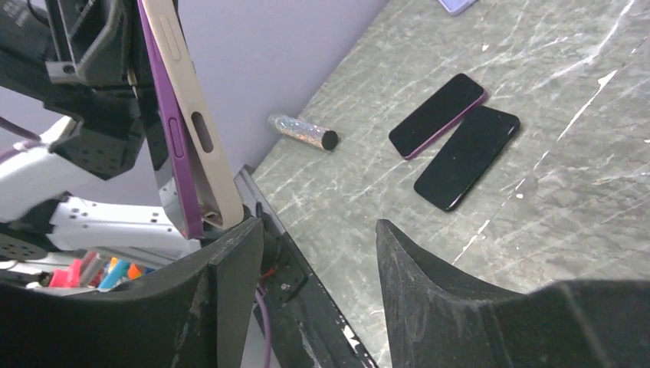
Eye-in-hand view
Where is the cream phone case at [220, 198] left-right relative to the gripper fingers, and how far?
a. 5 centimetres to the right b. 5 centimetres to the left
b
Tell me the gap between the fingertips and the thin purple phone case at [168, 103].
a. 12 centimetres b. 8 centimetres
b
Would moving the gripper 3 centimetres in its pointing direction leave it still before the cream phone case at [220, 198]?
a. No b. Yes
a
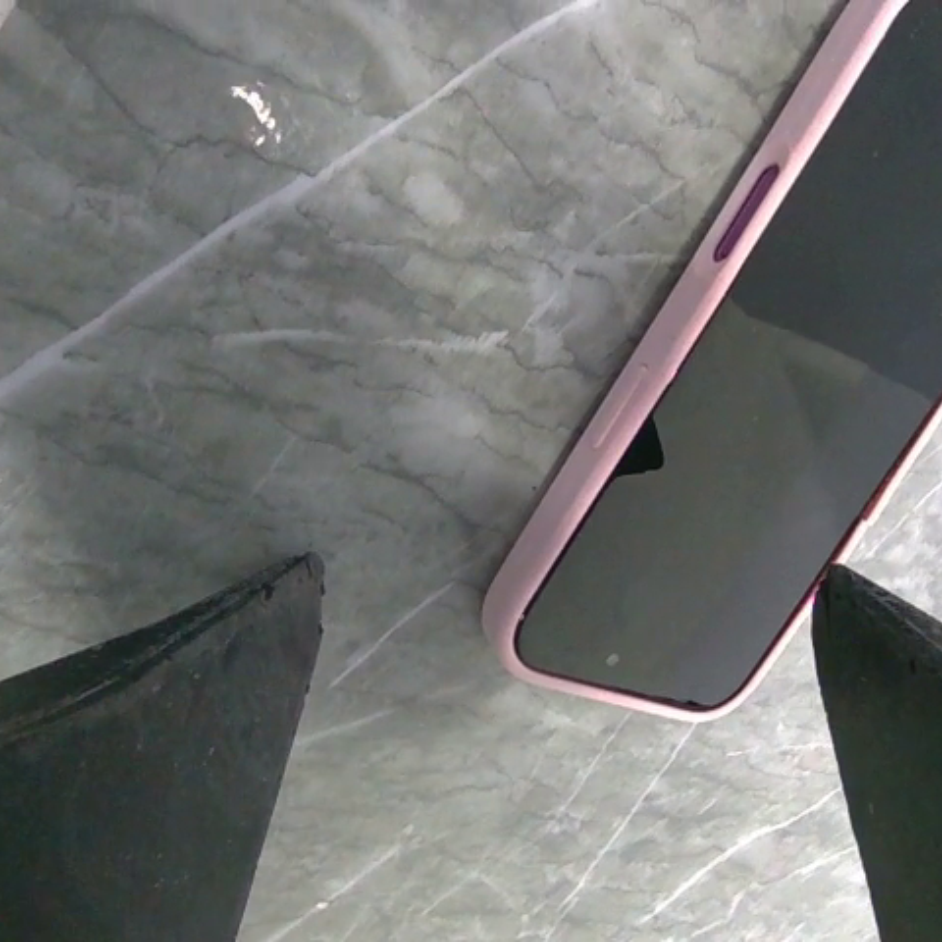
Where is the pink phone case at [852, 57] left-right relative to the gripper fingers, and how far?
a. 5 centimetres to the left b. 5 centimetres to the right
b
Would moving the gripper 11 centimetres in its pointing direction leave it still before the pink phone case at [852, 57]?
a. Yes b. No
b
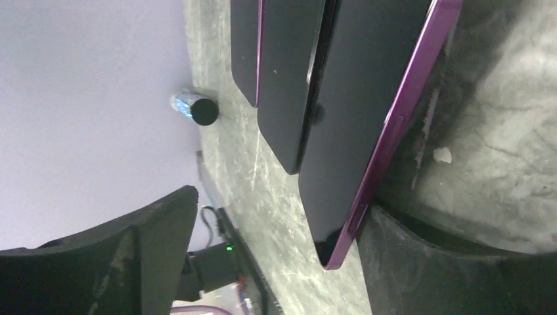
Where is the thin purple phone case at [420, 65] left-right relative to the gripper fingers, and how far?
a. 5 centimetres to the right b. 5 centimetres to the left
a
